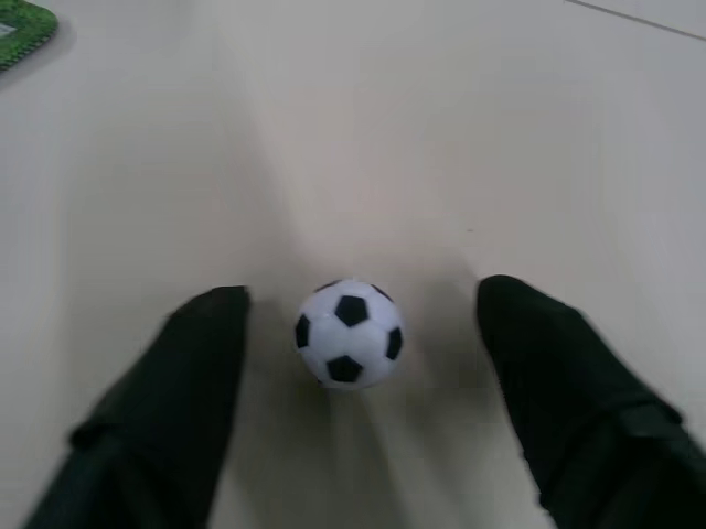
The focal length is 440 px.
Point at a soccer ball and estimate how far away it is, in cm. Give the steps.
Position in the image: (349, 332)
Edges: (349, 279), (349, 389)
Apparent size = 389 - 279 = 110 px
True size ≈ 2.1 cm
Depth = focal length · true size / apparent size = 440 · 2.1 / 110 = 8.4 cm
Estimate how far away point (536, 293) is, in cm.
8.4
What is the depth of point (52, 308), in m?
0.099
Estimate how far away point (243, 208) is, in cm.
11.5
